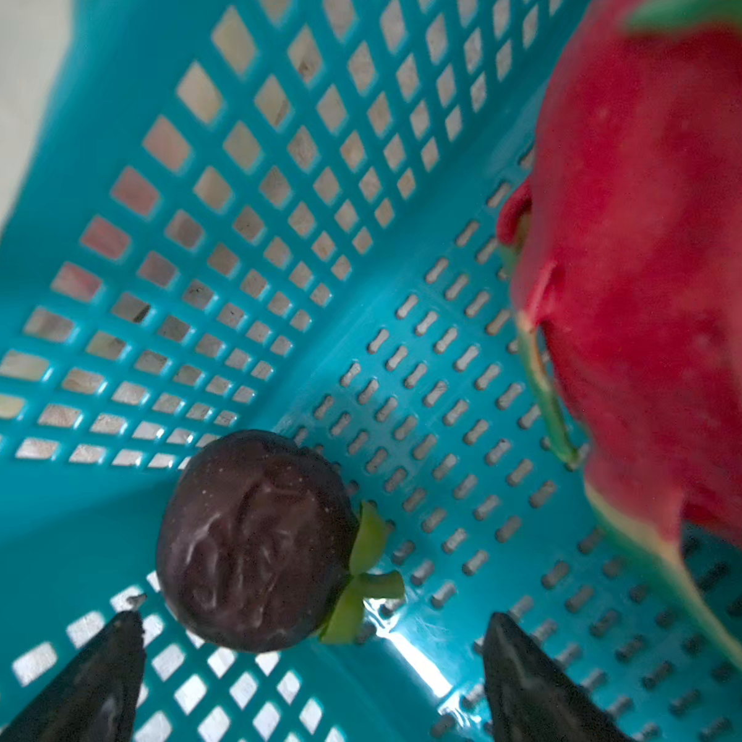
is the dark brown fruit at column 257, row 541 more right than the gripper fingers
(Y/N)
N.

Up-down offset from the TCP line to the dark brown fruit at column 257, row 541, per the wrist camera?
Up: 5 mm.

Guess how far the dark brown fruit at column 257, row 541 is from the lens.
109 mm.

